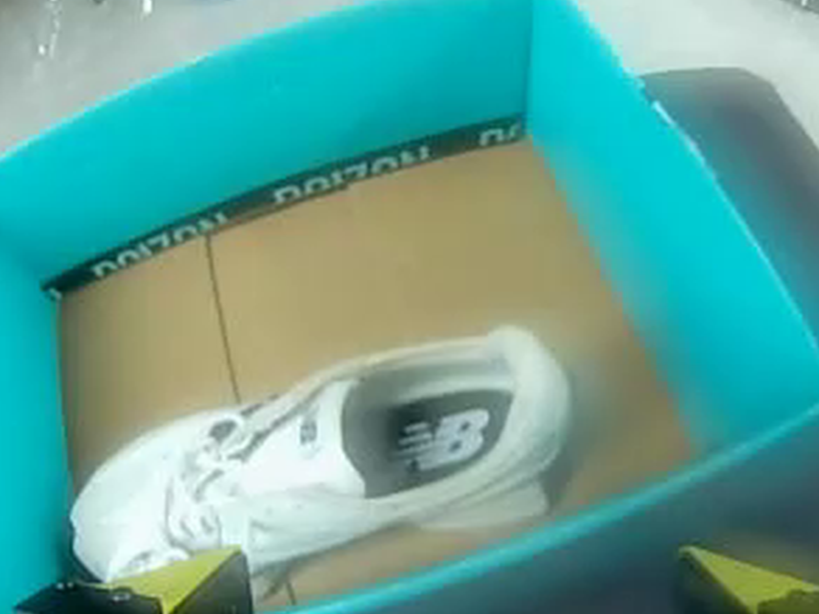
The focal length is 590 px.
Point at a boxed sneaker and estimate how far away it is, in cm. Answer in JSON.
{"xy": [335, 464], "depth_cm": 22.8}
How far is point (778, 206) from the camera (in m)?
0.415
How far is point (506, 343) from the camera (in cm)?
24.6
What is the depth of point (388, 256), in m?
0.394
